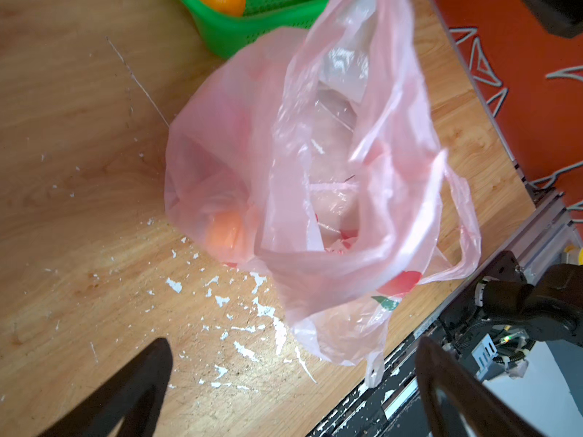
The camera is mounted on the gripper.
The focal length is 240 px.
- the depth at the surface at (x=140, y=74)?
- Around 299 millimeters.
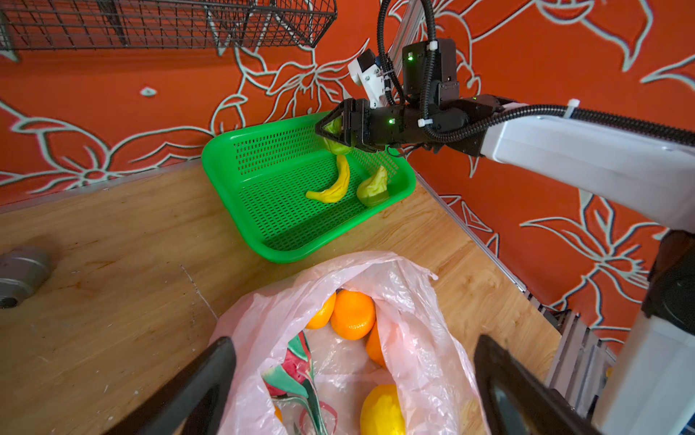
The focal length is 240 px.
- the depth at the surface at (x=122, y=347)?
- Around 316 millimeters.
